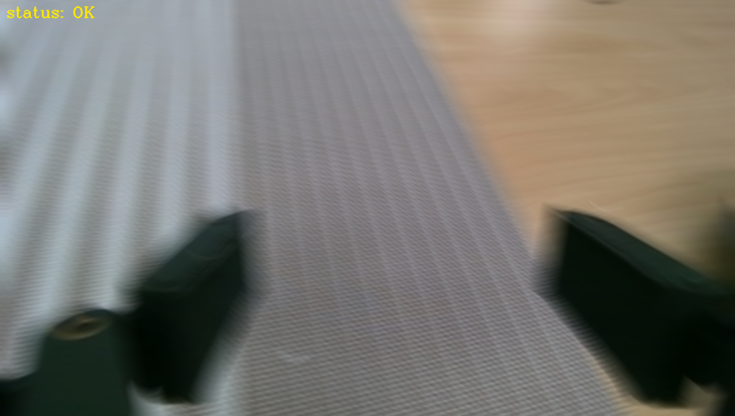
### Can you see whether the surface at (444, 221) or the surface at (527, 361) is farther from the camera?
the surface at (444, 221)

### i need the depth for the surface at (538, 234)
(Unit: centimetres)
roughly 20.4 centimetres

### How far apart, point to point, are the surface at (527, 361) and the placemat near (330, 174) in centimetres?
roughly 13.3 centimetres

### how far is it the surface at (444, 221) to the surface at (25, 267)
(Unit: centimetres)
roughly 19.2 centimetres

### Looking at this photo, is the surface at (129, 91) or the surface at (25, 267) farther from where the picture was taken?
the surface at (129, 91)

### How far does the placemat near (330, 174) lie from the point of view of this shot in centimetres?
roughly 20.9 centimetres

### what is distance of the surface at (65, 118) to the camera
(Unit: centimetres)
roughly 20.9 centimetres

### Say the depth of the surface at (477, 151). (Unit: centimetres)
roughly 23.6 centimetres

